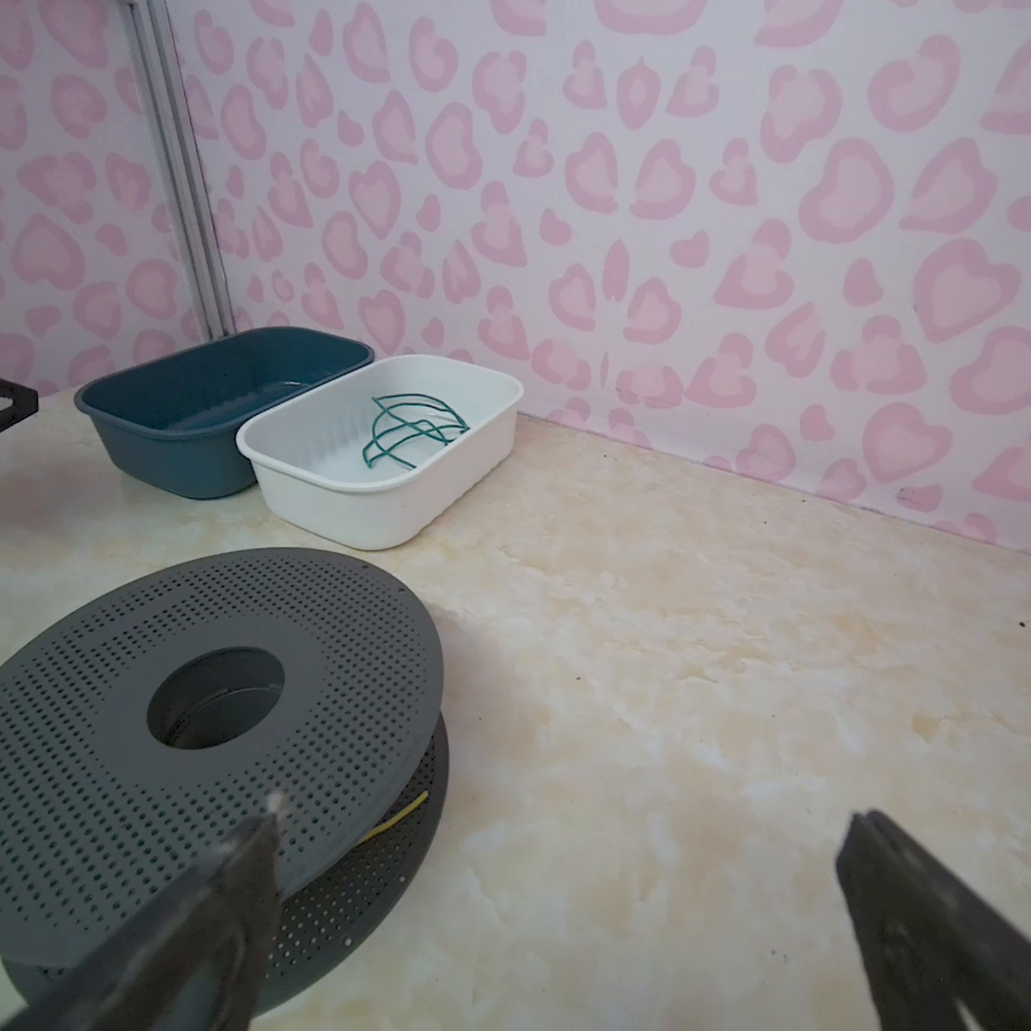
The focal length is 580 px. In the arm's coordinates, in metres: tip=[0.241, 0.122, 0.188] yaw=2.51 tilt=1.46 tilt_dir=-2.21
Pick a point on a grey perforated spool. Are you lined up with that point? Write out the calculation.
Grey perforated spool: pixel (80, 731)
Where the gripper would land if lowered vertically: below the picture
Error right in the picture ≈ -0.191 m
Error up in the picture ≈ 0.105 m
Picture right, in the arm's axes = (cos(yaw), sin(yaw)) = (cos(2.51), sin(2.51)) = (-0.807, 0.590)
Picture up, in the arm's axes = (-sin(yaw), cos(yaw)) = (-0.590, -0.807)
Move = error right · picture right + error up · picture up = -0.191 · (-0.807, 0.590) + 0.105 · (-0.590, -0.807) = (0.092, -0.197) m
New position = tip + move = (0.241, 0.122) + (0.092, -0.197) = (0.333, -0.075) m
Distance to move = √(0.092² + (-0.197)²) = 0.217 m
Lined up (within 0.02 m)? 0.217 ≥ 0.02, so no
